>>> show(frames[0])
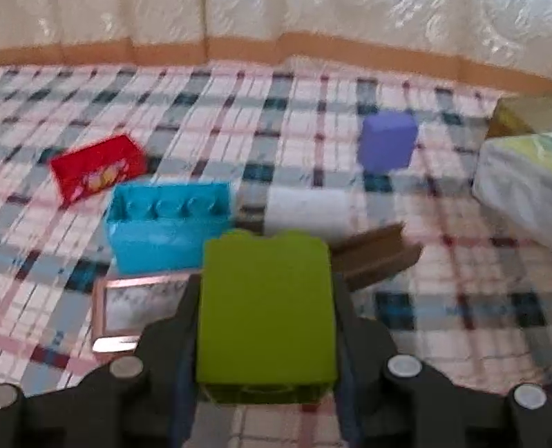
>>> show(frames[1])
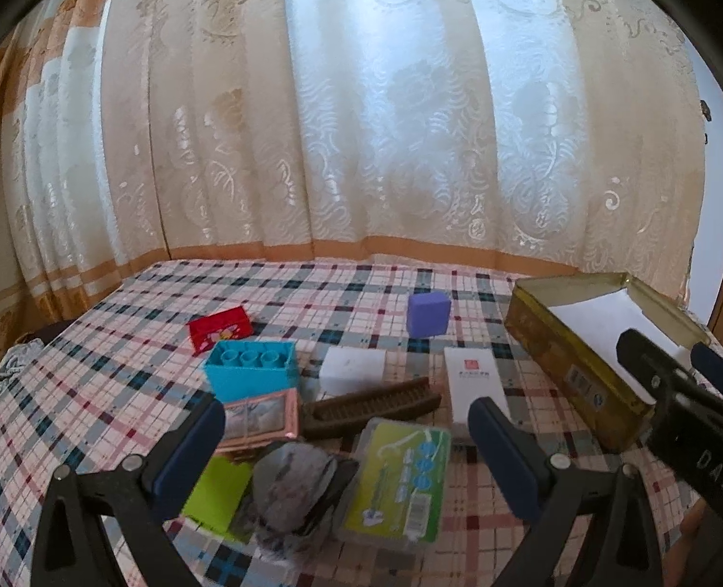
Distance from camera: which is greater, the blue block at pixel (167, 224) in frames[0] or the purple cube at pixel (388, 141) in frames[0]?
purple cube
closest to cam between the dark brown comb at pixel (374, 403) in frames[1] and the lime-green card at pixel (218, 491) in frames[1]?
lime-green card
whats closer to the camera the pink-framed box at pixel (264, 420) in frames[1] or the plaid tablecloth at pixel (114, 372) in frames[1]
pink-framed box
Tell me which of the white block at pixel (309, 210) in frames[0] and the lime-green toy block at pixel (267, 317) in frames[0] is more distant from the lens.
white block
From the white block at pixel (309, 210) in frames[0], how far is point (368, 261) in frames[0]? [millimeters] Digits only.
45
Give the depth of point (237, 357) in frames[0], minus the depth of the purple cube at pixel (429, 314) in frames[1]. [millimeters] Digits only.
-179
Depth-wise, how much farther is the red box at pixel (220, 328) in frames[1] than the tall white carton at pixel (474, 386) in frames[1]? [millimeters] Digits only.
57
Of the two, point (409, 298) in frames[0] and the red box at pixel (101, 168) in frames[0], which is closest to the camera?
point (409, 298) in frames[0]
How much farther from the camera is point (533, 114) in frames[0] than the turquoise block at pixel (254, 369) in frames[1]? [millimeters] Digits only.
144
